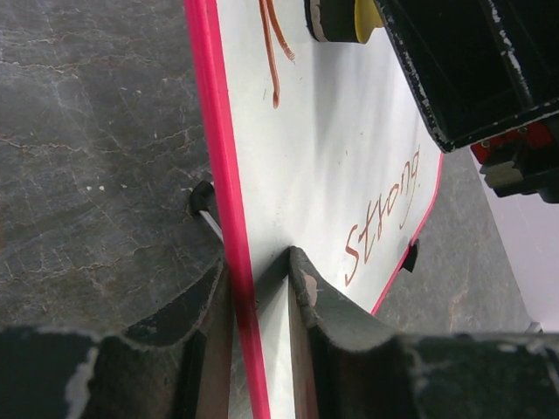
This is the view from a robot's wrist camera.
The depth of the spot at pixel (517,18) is 3.6 inches.
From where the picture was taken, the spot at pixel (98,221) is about 8.2 inches away.
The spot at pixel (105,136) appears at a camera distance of 8.9 inches.
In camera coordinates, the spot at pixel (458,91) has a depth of 4.2 inches.
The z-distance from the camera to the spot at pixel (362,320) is 3.2 inches.
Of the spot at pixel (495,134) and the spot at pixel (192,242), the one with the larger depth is the spot at pixel (192,242).
